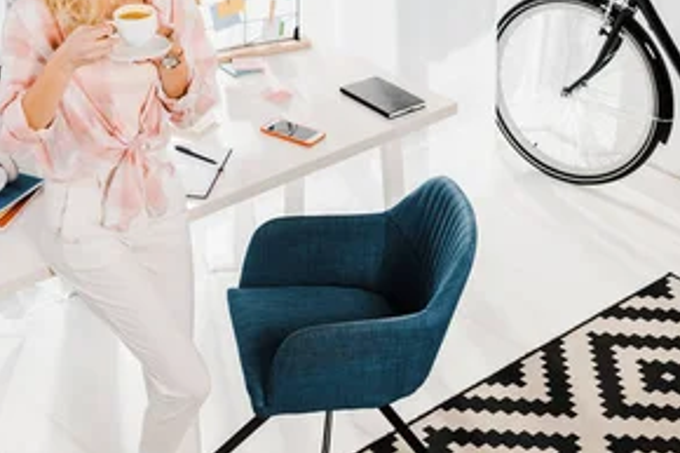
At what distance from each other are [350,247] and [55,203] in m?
0.72

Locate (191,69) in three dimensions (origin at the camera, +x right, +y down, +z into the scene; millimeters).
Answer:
(-278, -294, 2646)

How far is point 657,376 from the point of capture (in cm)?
360

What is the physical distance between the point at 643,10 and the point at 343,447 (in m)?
1.60

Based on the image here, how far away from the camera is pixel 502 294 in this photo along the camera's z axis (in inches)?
153

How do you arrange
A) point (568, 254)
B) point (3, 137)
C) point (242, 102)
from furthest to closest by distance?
point (568, 254)
point (242, 102)
point (3, 137)

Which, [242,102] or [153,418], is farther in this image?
[242,102]

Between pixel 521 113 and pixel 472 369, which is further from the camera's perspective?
pixel 521 113

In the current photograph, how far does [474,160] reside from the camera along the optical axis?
178 inches

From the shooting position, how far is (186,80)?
104 inches

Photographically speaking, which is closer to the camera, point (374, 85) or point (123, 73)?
point (123, 73)

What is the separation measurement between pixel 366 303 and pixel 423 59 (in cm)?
144

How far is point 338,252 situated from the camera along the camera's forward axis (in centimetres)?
307

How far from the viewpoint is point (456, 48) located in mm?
4391

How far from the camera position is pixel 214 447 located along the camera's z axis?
3.30 m

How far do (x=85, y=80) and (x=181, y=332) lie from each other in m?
0.52

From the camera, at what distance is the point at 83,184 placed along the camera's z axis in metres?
2.61

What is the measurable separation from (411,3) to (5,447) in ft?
5.80

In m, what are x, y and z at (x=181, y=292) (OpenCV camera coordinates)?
(-0.31, 0.13, 2.77)

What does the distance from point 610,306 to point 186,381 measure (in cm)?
156

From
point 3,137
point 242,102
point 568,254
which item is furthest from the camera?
point 568,254

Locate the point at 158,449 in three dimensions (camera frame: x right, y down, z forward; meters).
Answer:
(-0.36, 0.44, 2.79)

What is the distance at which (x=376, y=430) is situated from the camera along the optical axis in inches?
132
